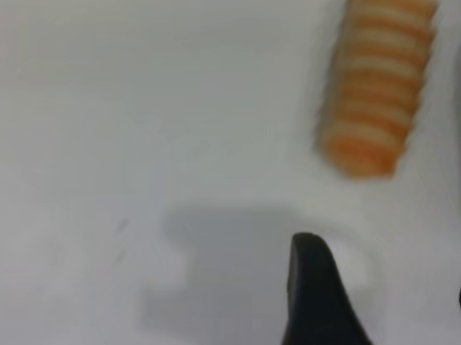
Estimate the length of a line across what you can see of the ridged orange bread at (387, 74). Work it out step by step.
Actual span ≈ 6.3 cm
Endpoints: (332, 62), (422, 82)
Span in the image = √((422 - 332)² + (82 - 62)²) = 92 px
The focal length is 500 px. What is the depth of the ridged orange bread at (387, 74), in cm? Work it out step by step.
Distance from the camera = focal length × actual span / span in the image = 500 × 6.3 / 92 = 34.2 cm
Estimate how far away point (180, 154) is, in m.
0.39
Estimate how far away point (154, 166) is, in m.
0.39
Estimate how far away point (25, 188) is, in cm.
39.6
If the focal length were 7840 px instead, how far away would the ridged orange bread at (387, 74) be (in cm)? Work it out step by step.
Distance from the camera = focal length × actual span / span in the image = 7840 × 6.3 / 92 = 536.9 cm
